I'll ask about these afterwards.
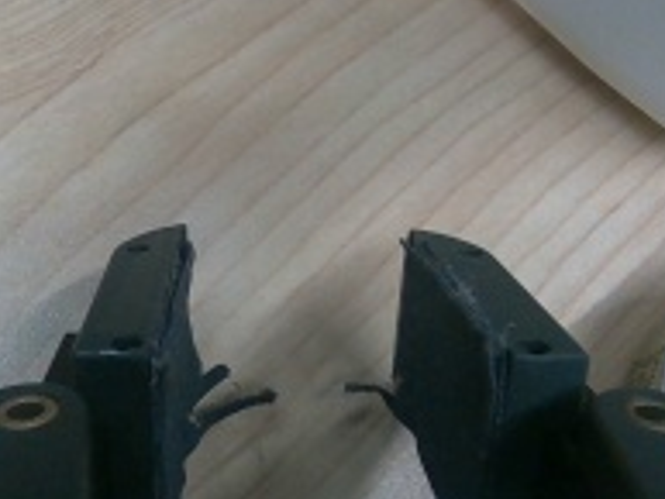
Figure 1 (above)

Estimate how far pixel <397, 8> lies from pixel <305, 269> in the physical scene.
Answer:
0.059 m.
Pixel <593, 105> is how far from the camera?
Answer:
0.148 m.
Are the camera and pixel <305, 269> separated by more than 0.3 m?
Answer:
No.
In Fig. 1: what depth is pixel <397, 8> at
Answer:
0.147 m.
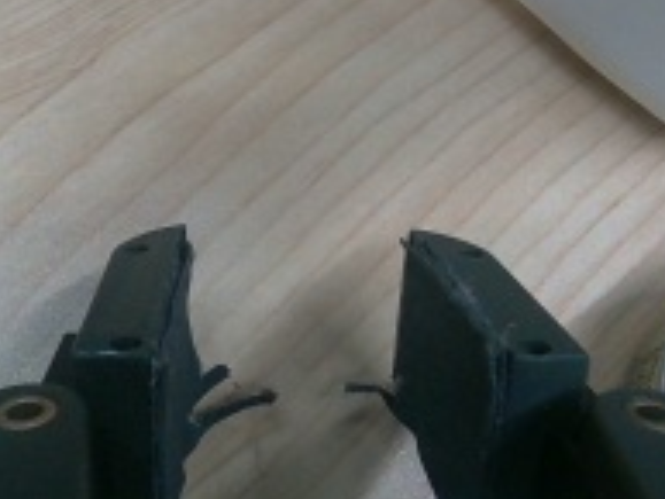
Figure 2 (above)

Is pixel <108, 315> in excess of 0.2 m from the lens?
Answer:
No.
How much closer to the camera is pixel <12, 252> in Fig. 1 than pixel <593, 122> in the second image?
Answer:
0.036 m.
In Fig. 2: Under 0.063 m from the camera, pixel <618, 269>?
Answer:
No.
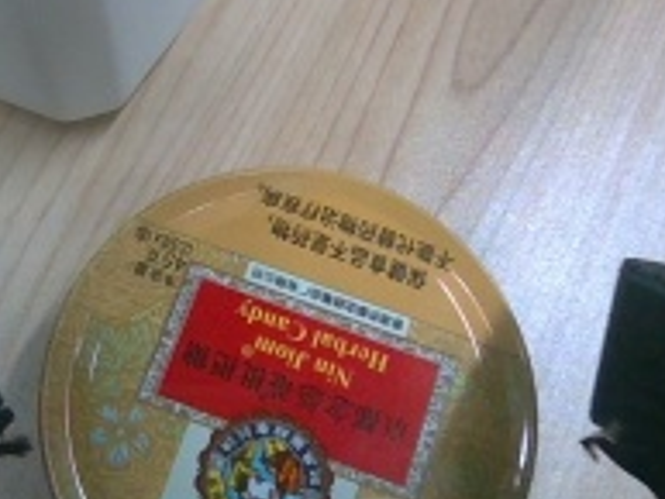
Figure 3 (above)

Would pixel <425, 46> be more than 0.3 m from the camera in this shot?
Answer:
No.
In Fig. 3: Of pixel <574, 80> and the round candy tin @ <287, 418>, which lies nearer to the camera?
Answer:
The round candy tin @ <287, 418>.
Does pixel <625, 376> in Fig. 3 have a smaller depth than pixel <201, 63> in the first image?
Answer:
Yes.
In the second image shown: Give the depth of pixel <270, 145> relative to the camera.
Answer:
0.127 m.
